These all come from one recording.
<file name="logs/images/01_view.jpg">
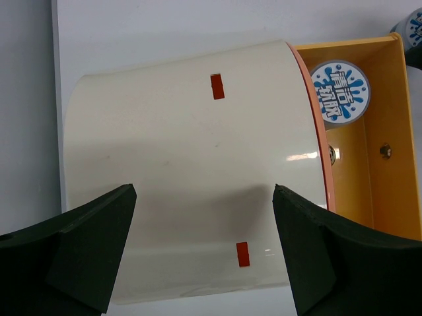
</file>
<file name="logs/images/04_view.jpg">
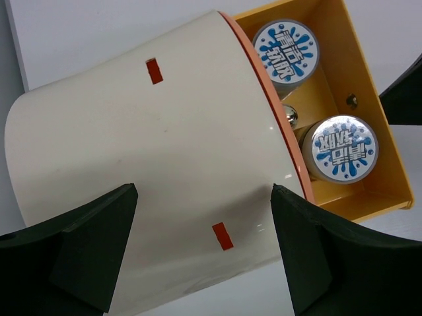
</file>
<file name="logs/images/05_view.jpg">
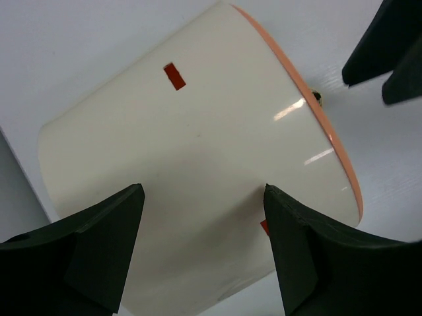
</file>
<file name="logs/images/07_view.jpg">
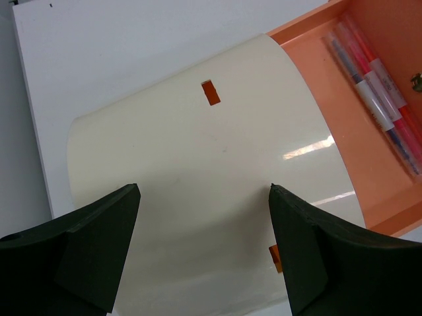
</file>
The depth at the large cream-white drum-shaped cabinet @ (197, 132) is 16.3 centimetres.
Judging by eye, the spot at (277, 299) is 17.1 centimetres from the camera.
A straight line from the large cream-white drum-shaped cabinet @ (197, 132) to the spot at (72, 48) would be 39.9 centimetres long.
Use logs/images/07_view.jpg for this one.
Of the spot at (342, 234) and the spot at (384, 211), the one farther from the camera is the spot at (384, 211).
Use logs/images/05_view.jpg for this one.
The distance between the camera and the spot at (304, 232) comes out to 8.7 centimetres.
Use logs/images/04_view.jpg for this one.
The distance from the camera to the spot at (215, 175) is 15.2 centimetres.
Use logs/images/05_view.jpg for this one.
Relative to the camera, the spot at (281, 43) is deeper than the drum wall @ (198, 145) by 23.9 centimetres.
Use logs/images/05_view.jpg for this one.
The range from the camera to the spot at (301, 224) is 9.0 centimetres.
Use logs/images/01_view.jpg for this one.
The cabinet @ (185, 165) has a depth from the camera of 16.4 centimetres.
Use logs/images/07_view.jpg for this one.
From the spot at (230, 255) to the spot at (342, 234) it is 9.3 centimetres.
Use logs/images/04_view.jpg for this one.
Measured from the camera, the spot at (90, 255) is 9.5 centimetres away.
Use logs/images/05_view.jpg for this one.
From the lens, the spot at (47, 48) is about 40.3 centimetres away.
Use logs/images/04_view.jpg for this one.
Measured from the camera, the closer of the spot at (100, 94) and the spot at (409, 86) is the spot at (100, 94).
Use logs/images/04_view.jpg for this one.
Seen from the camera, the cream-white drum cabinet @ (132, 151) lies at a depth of 15.5 centimetres.
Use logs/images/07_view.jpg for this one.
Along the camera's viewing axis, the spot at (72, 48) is 44.1 centimetres out.
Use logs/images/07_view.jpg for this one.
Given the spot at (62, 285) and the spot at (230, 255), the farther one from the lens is the spot at (230, 255).
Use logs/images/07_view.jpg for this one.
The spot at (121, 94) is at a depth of 42.7 centimetres.
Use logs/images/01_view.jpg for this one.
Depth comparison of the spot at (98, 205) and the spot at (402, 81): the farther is the spot at (402, 81).
